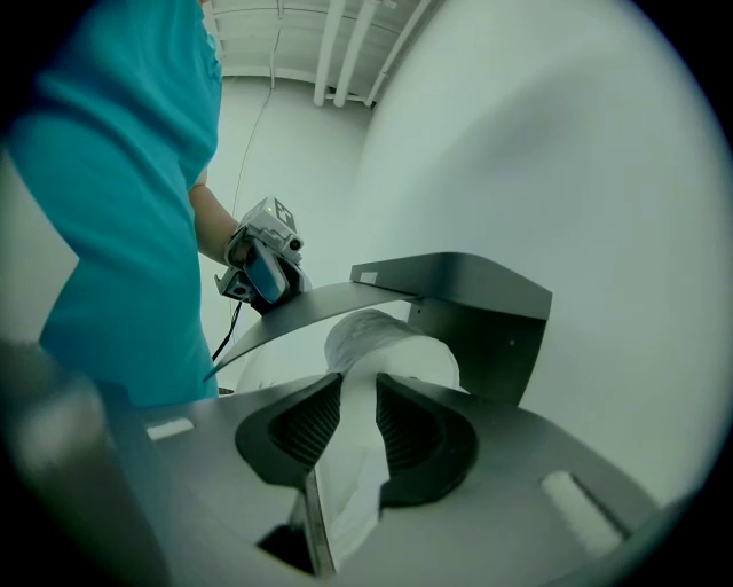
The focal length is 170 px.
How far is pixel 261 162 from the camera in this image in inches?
37.90

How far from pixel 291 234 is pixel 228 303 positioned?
106.0 centimetres

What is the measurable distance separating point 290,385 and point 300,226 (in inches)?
46.30

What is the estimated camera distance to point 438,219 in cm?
22.8

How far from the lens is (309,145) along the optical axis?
104.3 centimetres

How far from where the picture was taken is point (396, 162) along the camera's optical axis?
415mm

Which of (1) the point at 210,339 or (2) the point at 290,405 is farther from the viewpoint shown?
(1) the point at 210,339

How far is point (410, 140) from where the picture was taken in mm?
349

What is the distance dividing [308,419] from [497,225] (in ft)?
0.688

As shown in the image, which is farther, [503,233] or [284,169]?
[284,169]

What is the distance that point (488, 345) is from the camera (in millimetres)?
128

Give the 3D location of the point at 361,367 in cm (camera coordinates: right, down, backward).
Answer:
(-0.2, 4.6, -9.8)

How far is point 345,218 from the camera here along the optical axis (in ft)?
3.771

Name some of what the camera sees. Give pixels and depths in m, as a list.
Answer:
- old roll [394, 344]: 0.099 m
- wall holder [481, 304]: 0.065 m

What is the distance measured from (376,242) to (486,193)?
0.332m

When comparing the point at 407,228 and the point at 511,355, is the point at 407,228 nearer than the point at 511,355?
No

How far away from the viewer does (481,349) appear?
134 mm

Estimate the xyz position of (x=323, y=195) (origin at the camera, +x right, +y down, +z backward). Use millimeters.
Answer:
(-293, -664, -1104)
